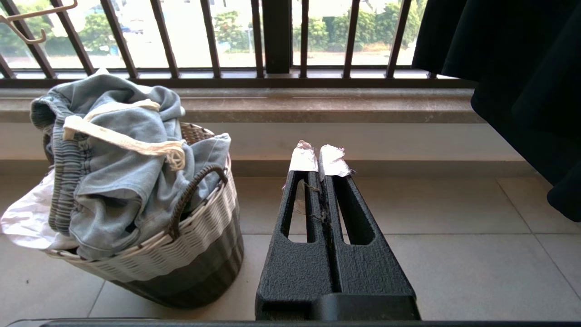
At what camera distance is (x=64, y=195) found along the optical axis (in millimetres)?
452

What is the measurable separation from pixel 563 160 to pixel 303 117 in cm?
63.5

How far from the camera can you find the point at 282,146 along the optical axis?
0.974 metres

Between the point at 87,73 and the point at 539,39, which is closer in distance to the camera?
the point at 539,39

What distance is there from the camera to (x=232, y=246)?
683 millimetres

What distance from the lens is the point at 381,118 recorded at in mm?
864

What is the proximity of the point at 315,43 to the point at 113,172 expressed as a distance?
63.7cm

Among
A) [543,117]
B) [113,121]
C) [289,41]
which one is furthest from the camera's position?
[289,41]

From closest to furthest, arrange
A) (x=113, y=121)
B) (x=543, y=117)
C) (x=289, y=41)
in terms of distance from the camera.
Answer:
(x=543, y=117) → (x=113, y=121) → (x=289, y=41)

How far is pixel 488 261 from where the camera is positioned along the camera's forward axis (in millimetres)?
816

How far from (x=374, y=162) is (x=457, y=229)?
32.4cm

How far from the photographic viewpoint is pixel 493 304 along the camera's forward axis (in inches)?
28.74

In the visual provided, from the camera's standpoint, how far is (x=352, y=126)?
912mm

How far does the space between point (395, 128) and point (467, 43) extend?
0.576 meters

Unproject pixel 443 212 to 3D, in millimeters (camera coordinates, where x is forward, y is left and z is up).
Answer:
(934, -483, -154)

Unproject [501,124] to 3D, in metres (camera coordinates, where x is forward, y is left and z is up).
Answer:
(0.370, -0.266, 0.051)

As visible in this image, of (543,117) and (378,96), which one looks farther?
(378,96)

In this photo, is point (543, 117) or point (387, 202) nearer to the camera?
point (543, 117)

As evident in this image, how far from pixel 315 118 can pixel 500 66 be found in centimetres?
55.0

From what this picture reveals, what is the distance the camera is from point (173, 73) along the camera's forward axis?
87.1 centimetres

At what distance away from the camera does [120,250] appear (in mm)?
441

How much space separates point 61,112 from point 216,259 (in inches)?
15.80

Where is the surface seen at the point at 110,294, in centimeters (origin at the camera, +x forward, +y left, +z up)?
(74.7, 46.9, -33.4)
